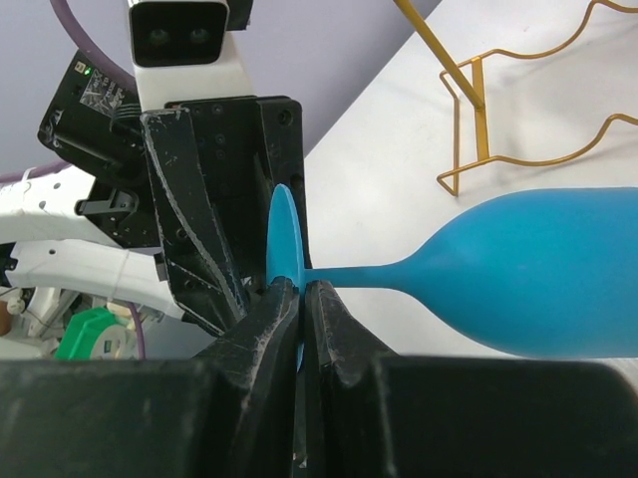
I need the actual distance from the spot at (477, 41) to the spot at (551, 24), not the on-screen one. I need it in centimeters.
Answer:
About 9.8 cm.
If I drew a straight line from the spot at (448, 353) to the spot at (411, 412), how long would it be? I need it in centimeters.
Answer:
About 42.5 cm.
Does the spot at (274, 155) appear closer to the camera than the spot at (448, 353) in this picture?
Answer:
Yes.
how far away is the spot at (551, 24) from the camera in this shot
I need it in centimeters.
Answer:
About 50.9 cm.
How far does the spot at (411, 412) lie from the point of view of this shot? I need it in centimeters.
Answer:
About 3.2 cm.
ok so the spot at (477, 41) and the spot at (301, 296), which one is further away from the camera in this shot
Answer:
The spot at (477, 41).
